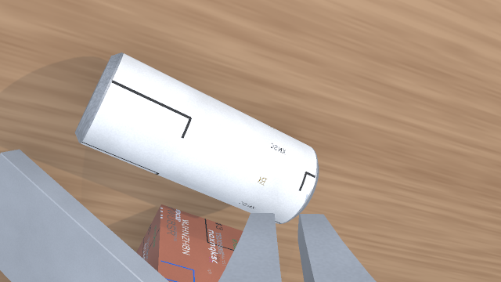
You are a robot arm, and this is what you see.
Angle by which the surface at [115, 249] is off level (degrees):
90
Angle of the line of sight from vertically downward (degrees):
29
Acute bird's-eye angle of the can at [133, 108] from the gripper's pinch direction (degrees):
30
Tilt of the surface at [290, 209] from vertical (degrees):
82
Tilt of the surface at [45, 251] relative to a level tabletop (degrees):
38
